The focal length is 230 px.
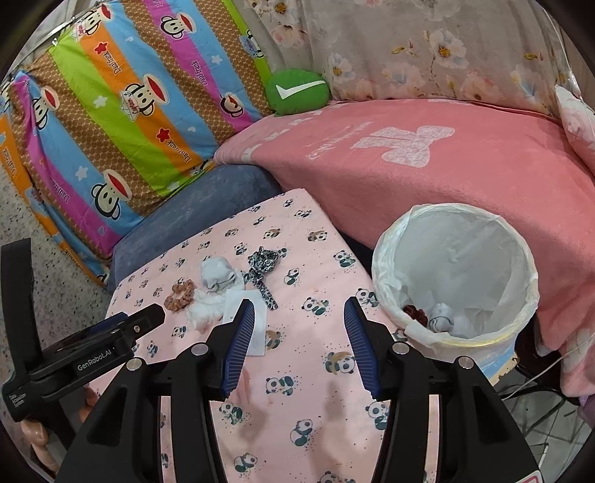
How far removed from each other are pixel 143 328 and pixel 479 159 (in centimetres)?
58.4

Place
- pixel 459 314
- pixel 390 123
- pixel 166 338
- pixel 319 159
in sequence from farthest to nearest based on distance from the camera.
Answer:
pixel 390 123
pixel 319 159
pixel 459 314
pixel 166 338

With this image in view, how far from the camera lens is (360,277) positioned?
1.007 feet

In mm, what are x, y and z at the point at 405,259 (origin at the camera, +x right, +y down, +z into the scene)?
(186, 16, 371)

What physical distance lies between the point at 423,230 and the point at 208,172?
40.13 inches

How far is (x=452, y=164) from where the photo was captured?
355 mm

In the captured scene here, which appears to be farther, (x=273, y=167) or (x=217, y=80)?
(x=217, y=80)

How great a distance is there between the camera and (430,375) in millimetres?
64

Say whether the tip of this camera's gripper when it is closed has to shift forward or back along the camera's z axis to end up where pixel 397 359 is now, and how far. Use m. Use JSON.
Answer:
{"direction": "back", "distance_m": 0.060}

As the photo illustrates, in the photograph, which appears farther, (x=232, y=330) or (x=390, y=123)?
(x=390, y=123)

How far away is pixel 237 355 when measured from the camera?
0.085m

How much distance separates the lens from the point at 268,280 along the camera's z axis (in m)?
0.361

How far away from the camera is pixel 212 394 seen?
0.063 metres

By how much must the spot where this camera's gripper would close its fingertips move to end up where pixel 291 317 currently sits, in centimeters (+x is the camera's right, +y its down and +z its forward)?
(-1.1, 5.2, 16.8)

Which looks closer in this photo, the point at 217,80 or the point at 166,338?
the point at 166,338

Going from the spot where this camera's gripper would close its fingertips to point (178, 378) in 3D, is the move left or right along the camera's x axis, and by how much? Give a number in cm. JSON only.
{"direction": "left", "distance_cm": 4.0}

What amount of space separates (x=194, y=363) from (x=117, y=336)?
0.280 feet

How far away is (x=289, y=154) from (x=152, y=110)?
68.6 cm

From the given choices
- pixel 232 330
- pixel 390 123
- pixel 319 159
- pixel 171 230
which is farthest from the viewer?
pixel 171 230

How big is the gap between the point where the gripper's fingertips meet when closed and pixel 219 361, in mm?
63

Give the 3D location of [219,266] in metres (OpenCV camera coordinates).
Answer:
(-0.129, 0.027, 0.361)

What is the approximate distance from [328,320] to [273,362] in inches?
3.42

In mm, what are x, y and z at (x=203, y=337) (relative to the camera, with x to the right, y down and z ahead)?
(-148, 135, 318)

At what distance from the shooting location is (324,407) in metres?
0.200

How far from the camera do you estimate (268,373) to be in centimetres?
24.9

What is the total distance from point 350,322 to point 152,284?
538 mm

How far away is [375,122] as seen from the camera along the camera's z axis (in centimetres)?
63.4
